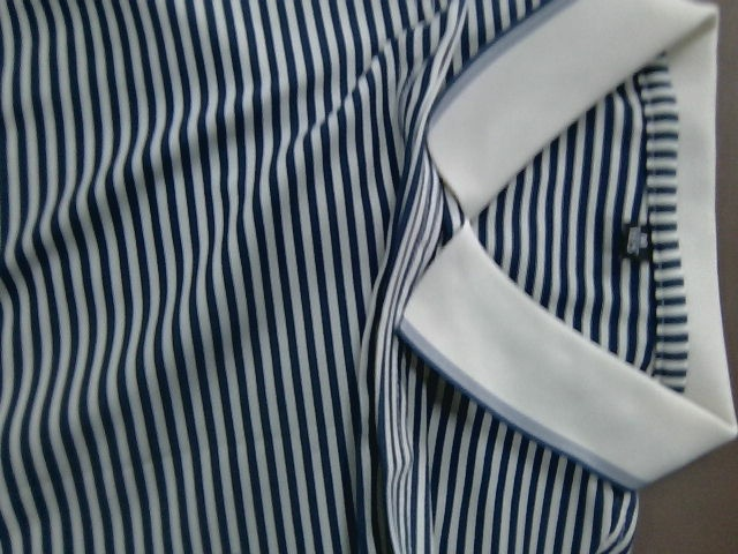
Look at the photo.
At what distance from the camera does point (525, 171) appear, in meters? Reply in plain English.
Depth: 0.199 m.
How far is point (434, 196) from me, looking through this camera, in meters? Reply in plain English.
The camera is 0.189 m from point (434, 196).
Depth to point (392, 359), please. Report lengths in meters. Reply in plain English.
I'd estimate 0.188 m.
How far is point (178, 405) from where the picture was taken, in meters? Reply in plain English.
The camera is 0.186 m from point (178, 405).
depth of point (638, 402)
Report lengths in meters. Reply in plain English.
I'd say 0.193 m.
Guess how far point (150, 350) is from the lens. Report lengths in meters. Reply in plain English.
Around 0.183 m.
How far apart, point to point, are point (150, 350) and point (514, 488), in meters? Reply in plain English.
They're about 0.139 m apart.
